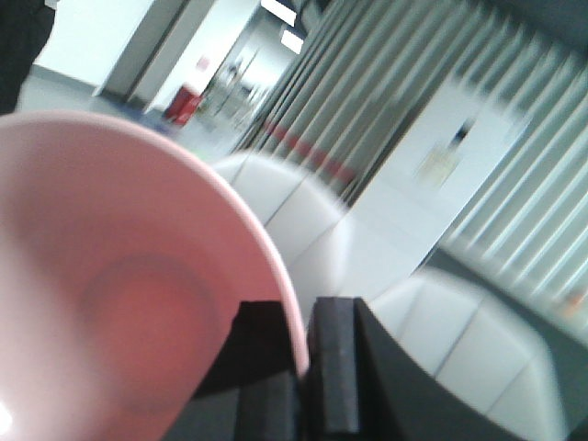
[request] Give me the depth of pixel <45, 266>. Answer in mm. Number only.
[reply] 148
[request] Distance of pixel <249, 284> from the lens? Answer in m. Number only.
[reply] 0.129
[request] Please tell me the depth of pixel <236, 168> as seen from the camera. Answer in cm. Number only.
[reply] 113.4
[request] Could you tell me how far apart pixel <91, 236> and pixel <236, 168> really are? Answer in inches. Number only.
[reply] 39.2
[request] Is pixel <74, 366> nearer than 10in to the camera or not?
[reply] yes
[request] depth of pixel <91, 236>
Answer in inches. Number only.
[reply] 5.8
